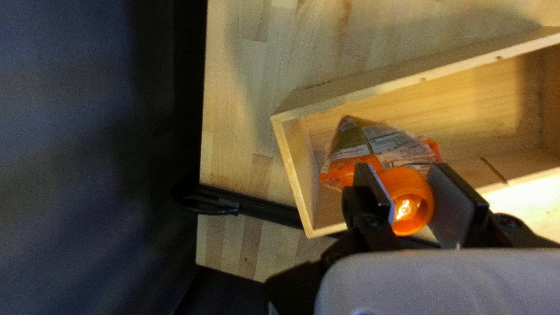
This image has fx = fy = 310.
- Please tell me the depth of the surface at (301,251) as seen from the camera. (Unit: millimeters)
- Roughly 456mm
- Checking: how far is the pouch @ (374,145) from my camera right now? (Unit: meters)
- Roughly 0.216m
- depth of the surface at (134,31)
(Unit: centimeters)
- Roughly 45.5cm
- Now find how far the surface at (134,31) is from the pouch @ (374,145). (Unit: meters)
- Roughly 0.413m
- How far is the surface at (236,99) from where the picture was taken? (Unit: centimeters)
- Roughly 38.2cm
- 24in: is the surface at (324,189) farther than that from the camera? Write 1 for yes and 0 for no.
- 0
